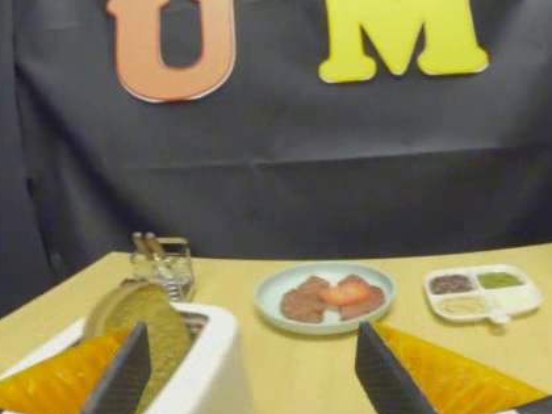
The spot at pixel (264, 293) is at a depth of 65.0 centimetres.
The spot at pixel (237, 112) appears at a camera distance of 86.8 centimetres.
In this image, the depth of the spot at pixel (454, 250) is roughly 87.1 centimetres.
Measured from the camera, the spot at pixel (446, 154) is 81.6 centimetres away.
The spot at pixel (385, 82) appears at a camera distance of 80.8 centimetres.
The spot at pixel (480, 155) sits 80.4 centimetres from the camera.
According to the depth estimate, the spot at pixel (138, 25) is 84.4 centimetres from the camera.
